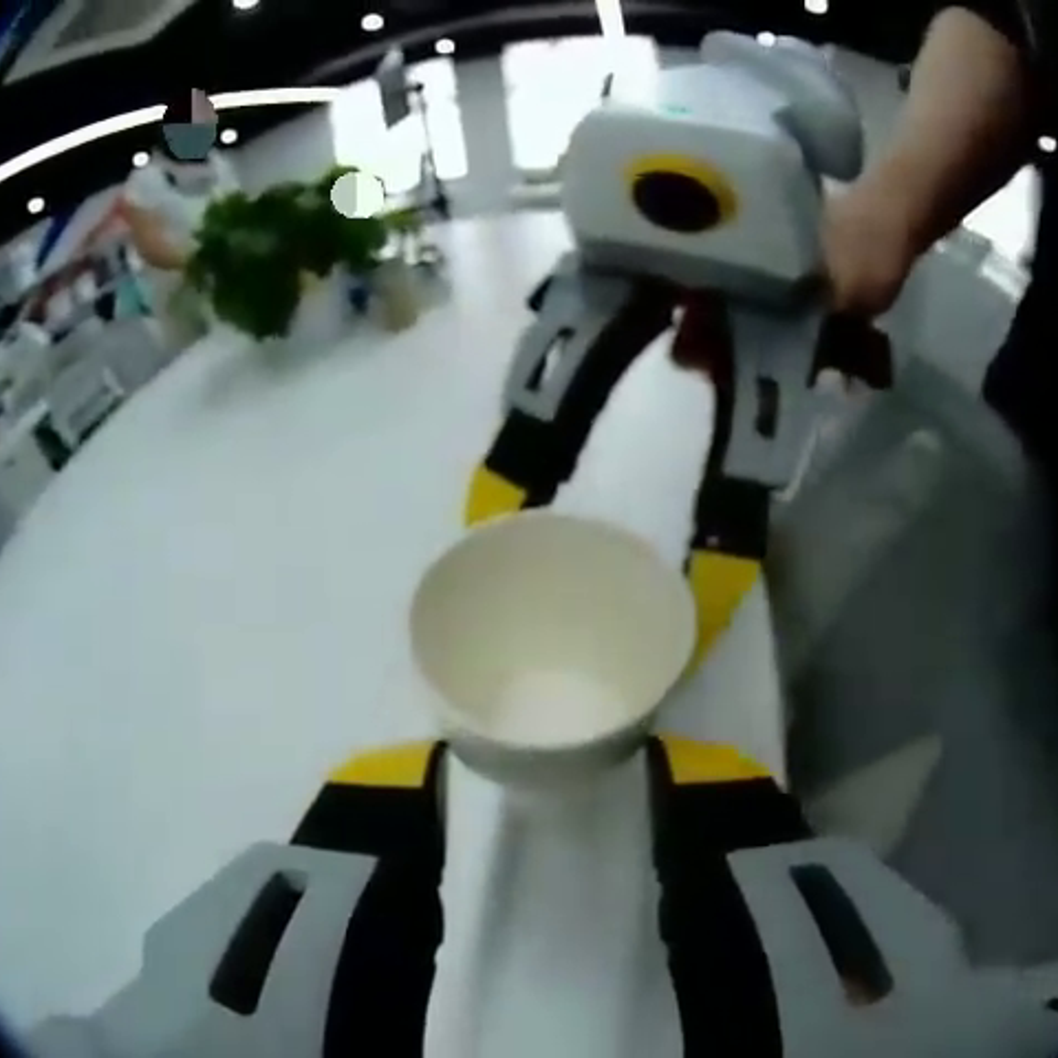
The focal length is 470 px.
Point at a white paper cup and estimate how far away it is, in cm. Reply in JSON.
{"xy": [554, 629], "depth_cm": 14.7}
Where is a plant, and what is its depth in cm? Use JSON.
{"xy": [270, 241], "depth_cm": 43.9}
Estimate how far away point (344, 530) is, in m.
0.34
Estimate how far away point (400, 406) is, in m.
0.46
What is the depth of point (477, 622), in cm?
13.8
